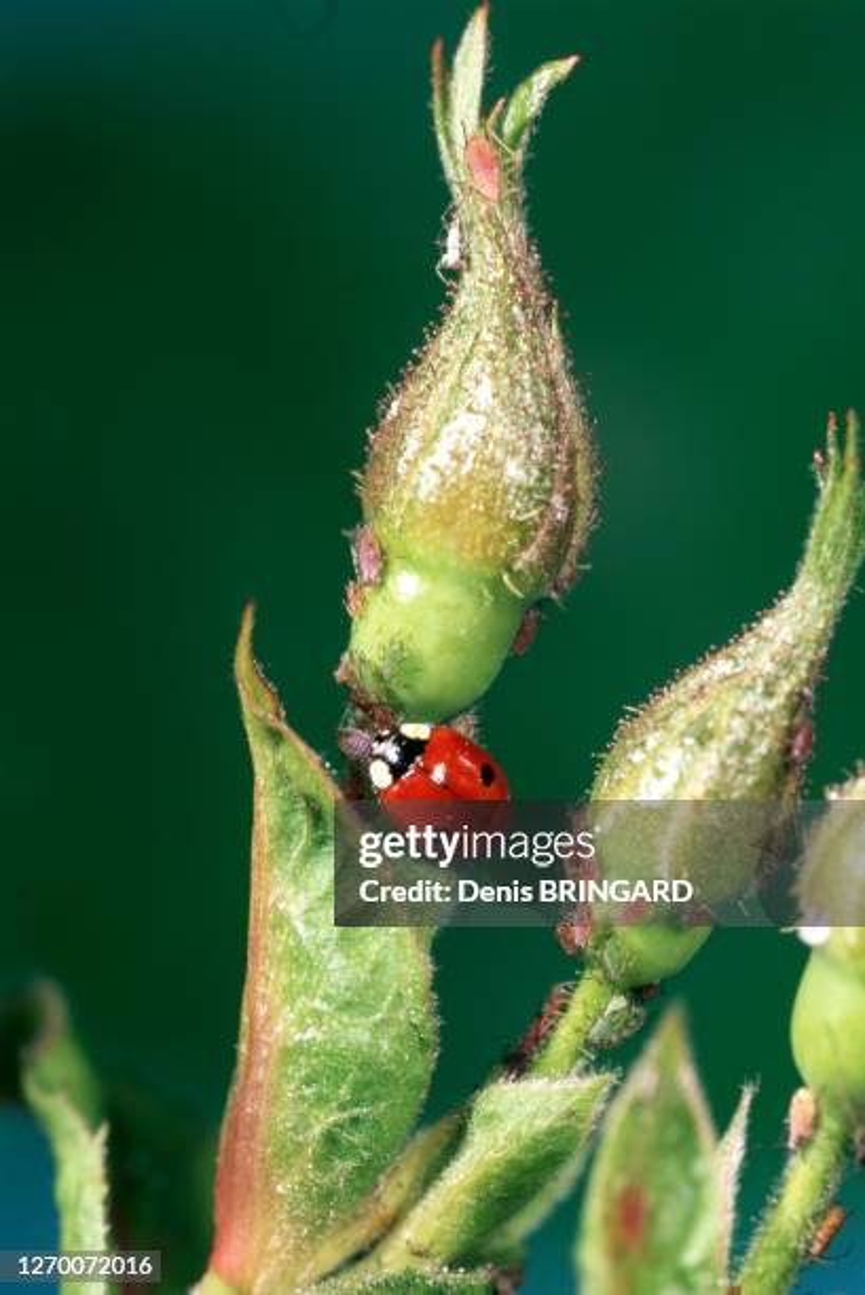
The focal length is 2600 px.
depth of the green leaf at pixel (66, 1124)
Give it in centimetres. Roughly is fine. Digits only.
10
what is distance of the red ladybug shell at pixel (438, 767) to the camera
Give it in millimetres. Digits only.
91
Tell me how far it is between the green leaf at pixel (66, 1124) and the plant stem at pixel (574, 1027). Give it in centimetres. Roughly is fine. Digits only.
3
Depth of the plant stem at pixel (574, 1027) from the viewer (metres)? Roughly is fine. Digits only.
0.09
